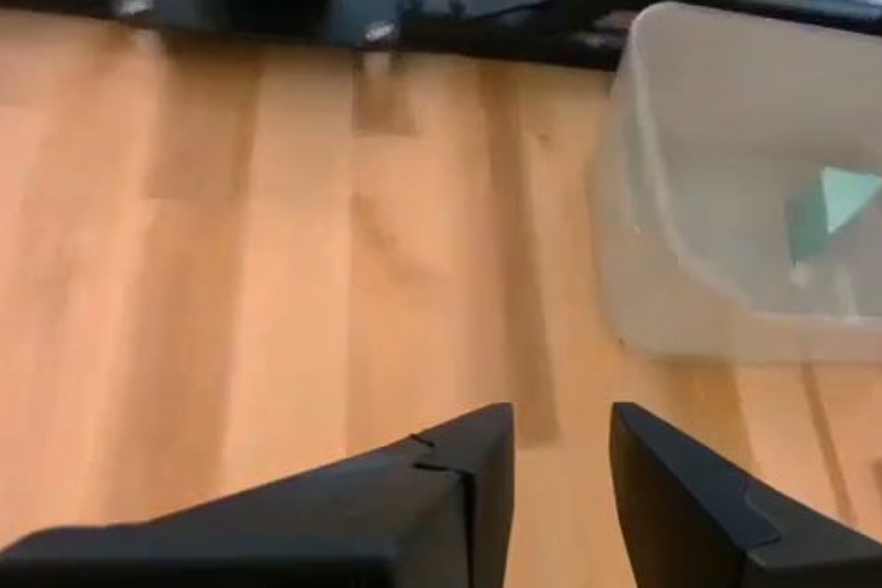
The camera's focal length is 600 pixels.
1. I'm curious how wide the light teal block is.
26 mm
2. What is the distance between the camera and the bin?
296 mm
3. So how long's the light teal block?
47 mm
4. what is distance of the light teal block to the camera
293 mm
